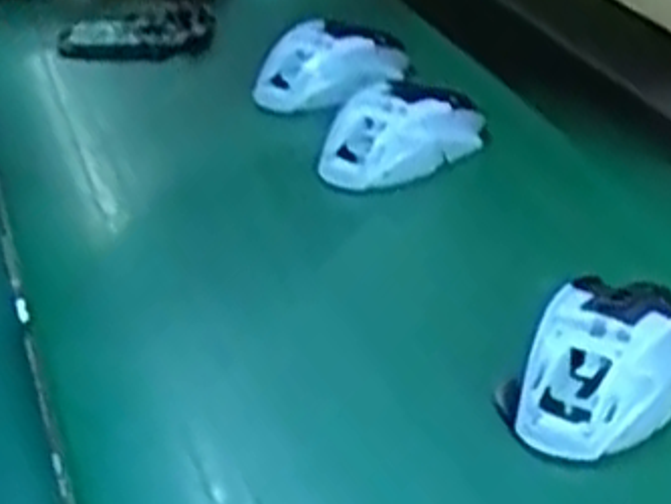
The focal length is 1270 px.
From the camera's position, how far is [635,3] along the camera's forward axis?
679 mm

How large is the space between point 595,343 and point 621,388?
22 mm

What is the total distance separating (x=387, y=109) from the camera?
0.715 metres

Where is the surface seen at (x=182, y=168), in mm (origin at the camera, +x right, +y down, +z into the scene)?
(-119, -65, 991)

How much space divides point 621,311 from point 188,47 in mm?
484

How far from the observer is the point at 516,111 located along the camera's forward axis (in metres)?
0.738

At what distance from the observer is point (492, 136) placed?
73.2cm

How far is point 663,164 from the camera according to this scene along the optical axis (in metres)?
0.707

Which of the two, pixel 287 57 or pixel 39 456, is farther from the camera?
pixel 287 57

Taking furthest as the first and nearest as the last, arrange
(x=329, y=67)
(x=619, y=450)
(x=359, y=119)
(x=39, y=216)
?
(x=39, y=216)
(x=329, y=67)
(x=359, y=119)
(x=619, y=450)

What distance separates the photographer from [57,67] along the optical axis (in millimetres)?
925

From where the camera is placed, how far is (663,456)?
501 mm

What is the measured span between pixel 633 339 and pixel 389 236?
21.5cm

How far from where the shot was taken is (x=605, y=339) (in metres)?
0.522

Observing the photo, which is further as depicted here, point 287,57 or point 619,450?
point 287,57

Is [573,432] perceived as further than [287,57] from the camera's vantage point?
No

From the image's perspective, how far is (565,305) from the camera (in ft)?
1.758

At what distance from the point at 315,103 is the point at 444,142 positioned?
114 mm

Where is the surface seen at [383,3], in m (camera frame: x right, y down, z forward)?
(0.032, -0.163, 0.832)

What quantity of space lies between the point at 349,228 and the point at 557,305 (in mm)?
203

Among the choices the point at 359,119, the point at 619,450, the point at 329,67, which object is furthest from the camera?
the point at 329,67

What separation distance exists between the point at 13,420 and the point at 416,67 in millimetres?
389

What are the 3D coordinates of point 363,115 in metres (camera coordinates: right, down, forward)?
(0.016, -0.077, 0.716)
